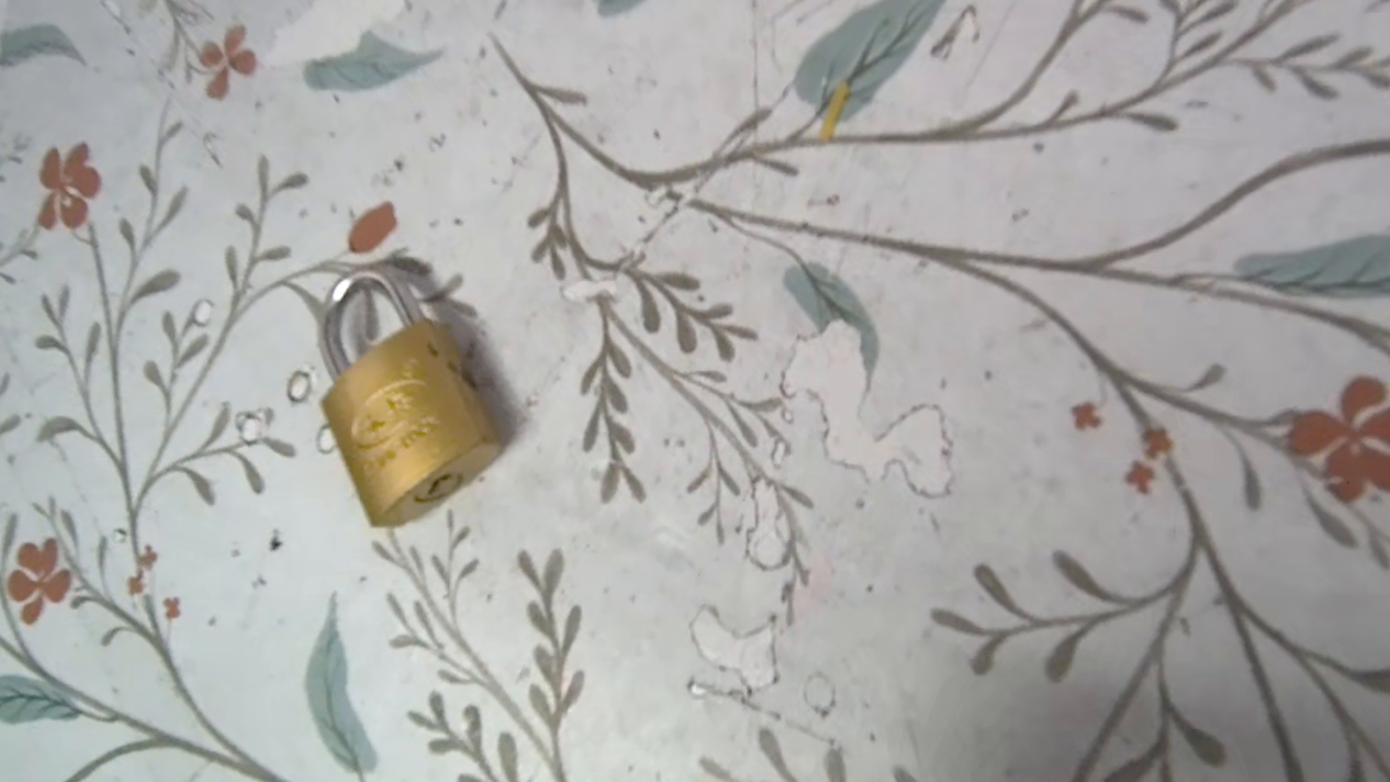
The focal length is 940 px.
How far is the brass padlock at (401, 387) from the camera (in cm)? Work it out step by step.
Physical size ~ 2.5 cm
Edge pixels: (327, 419), (461, 362)
Size in pixels = sqrt((461 - 327)**2 + (419 - 362)**2) = 146 px
Distance from the camera = focal length * physical size / size in pixels = 940 * 2.5 / 146 = 16.1 cm
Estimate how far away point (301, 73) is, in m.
0.19
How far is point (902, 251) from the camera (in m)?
0.14
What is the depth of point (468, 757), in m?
0.15
